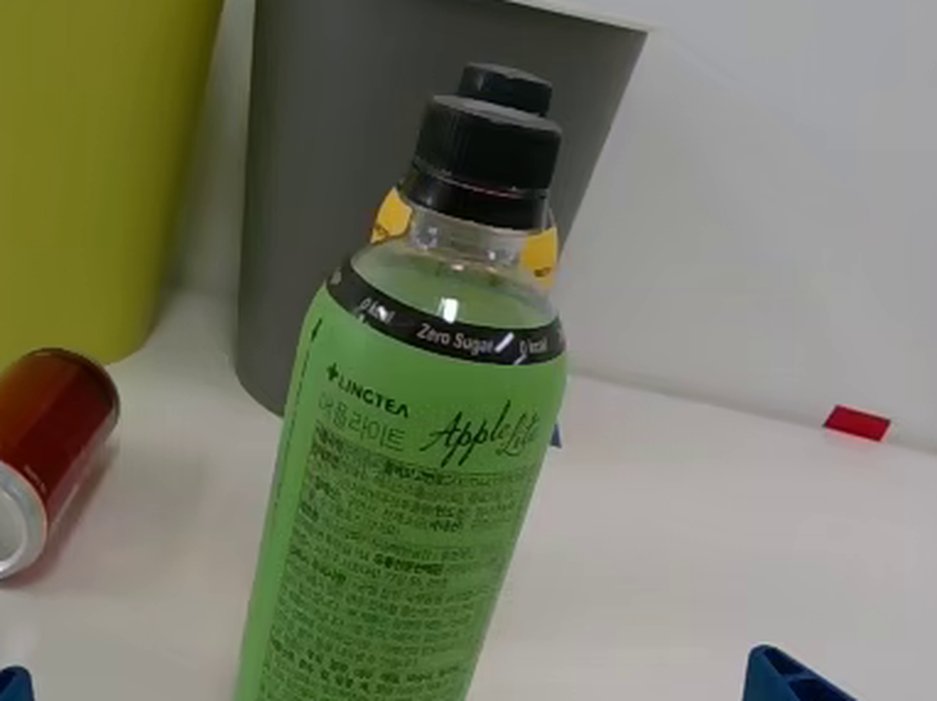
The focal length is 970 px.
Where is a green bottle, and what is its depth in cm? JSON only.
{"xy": [408, 564], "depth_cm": 21.4}
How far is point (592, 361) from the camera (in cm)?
67.1
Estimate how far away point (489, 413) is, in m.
0.199
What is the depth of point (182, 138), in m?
0.501
